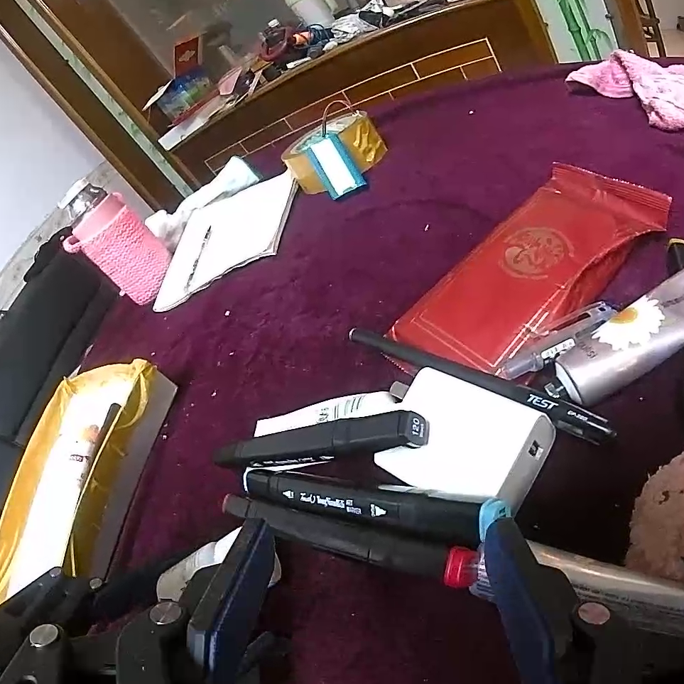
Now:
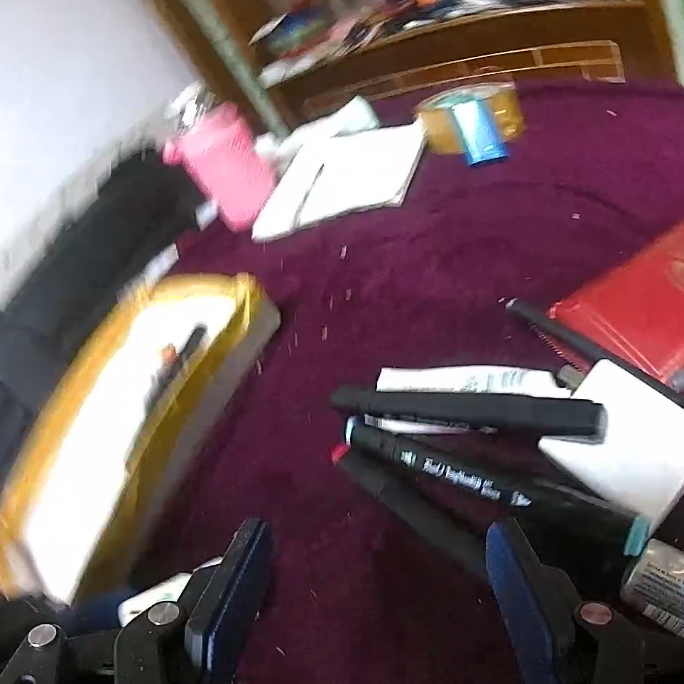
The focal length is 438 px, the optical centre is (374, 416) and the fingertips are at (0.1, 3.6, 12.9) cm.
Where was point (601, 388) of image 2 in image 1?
[422, 396]
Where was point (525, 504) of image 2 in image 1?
[382, 514]
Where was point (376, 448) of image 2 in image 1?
[263, 490]
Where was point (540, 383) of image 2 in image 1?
[376, 403]
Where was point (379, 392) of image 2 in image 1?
[249, 441]
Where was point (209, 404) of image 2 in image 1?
[125, 476]
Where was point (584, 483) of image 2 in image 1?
[421, 488]
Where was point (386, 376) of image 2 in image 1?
[261, 424]
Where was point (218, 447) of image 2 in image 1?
[139, 512]
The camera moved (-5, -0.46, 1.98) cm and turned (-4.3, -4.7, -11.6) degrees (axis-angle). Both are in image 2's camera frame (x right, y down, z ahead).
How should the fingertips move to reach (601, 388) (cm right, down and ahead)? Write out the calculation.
Match in image 1: (422, 396)
Lens distortion: too large to triangulate
Estimated depth ≈ 15.1 cm
Right of the camera ≈ 8.7 cm
Down from the camera ≈ -1.1 cm
From the fingertips = (right, down, depth) - fingertips = (8.7, -1.1, 15.1) - (0.1, 3.6, 12.9) = (8.6, -4.7, 2.2) cm
Between the fingers? no
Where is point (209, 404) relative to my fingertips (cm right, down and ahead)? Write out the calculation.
Match in image 1: (125, 476)
Lens distortion: too large to triangulate
Estimated depth ≈ 26.9 cm
Right of the camera ≈ -10.7 cm
Down from the camera ≈ -0.8 cm
From the fingertips = (right, down, depth) - fingertips = (-10.7, -0.8, 26.9) - (0.1, 3.6, 12.9) = (-10.8, -4.4, 14.0) cm
Between the fingers? no
